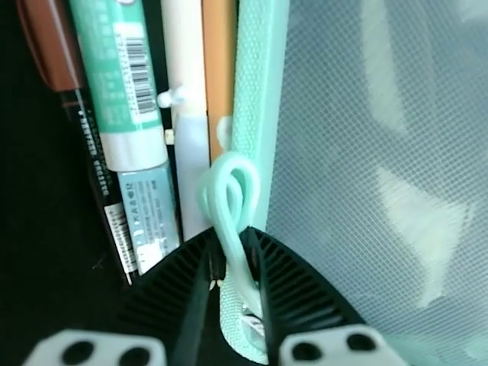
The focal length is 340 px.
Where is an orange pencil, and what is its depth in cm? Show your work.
Position in the image: (219, 68)
Endpoints: (205, 81), (233, 81)
Apparent size = 233 - 205 = 28 px
Real size: about 1.1 cm
Distance = focal length * real size / apparent size = 340 * 1.1 / 28 = 13.4 cm
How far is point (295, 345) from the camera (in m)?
0.075
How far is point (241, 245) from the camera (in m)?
0.125
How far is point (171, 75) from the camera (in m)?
0.128
